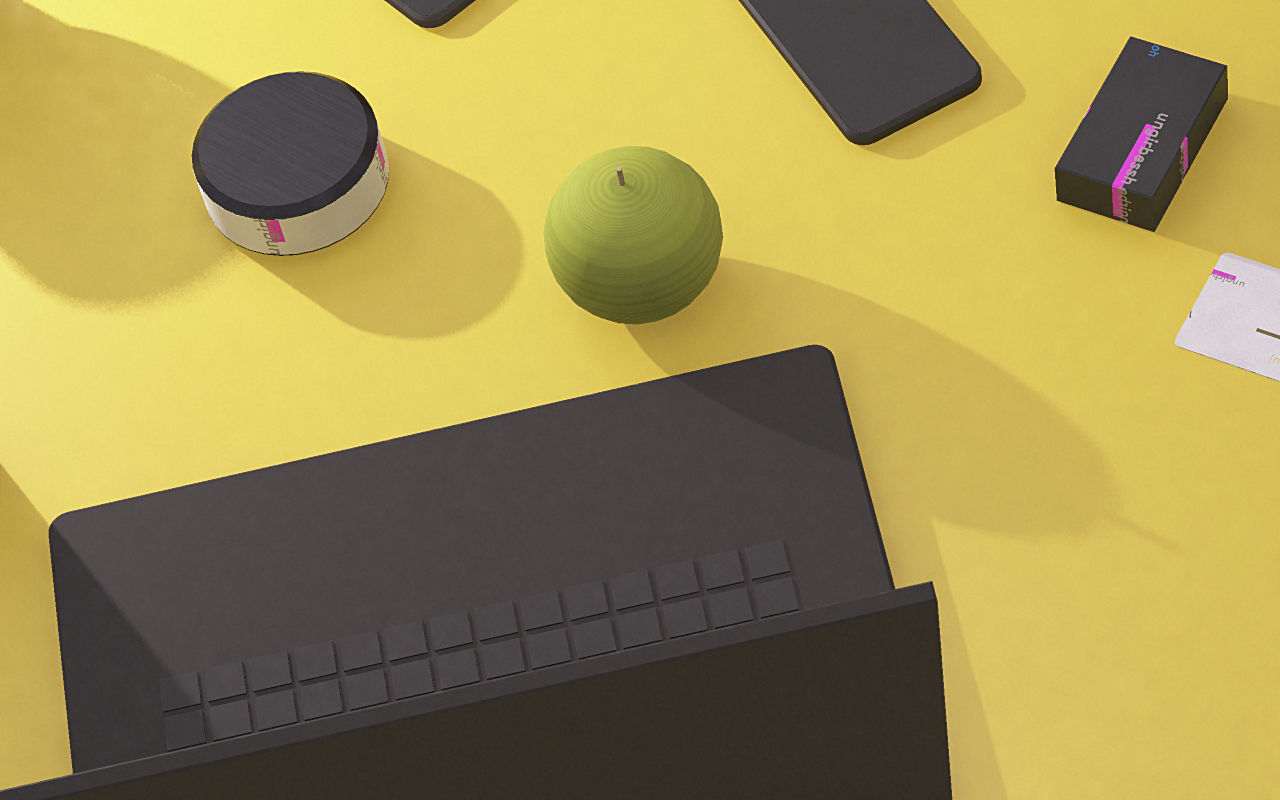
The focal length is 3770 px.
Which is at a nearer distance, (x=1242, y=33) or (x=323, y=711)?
(x=323, y=711)

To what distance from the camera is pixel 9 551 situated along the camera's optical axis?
161.5cm

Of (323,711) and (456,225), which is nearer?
(323,711)

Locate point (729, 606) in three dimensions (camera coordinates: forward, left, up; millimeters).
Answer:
(1535, -36, -84)

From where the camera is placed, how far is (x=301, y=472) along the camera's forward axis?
1.604m

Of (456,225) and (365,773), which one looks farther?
(456,225)

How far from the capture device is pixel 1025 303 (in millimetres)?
1620

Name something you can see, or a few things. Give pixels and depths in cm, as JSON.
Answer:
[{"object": "can", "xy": [290, 163], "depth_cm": 167.5}, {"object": "box", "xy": [1141, 133], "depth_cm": 163.4}]

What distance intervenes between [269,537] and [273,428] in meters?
0.066

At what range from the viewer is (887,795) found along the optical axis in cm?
144.5

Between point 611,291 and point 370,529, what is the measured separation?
14.3cm

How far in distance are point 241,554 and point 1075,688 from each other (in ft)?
1.161

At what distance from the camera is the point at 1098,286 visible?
1620 mm

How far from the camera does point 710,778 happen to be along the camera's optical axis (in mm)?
1391

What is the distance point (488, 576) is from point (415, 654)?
0.046 metres

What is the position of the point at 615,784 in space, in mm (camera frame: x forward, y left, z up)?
(1377, 9, -141)

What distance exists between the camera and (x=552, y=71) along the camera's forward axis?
1.732 meters

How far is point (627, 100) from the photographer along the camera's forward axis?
171.6cm
